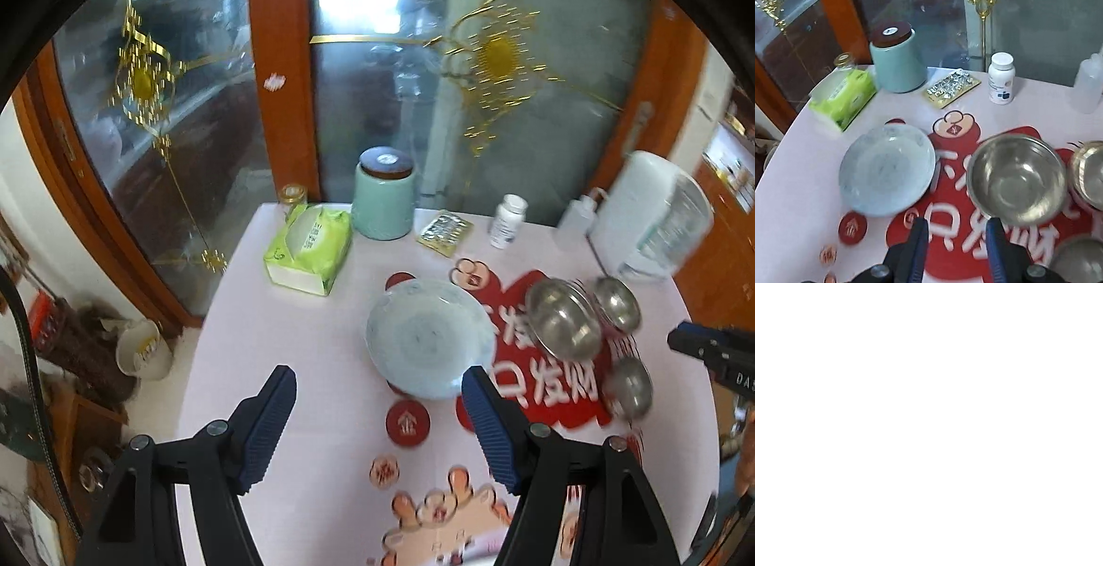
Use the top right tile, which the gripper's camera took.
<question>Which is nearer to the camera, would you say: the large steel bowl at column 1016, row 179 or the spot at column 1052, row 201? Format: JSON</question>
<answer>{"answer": "spot at column 1052, row 201"}</answer>
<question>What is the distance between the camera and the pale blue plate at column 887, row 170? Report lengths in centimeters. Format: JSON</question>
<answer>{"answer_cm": 43.6}</answer>
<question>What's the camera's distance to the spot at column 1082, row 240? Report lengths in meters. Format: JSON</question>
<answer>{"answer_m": 0.254}</answer>
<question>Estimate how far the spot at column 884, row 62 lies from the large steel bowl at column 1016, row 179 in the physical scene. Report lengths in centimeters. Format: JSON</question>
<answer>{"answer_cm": 34.2}</answer>
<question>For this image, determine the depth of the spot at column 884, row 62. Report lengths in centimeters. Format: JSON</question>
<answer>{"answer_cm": 48.3}</answer>
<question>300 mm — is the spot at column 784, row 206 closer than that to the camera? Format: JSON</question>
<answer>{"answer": false}</answer>
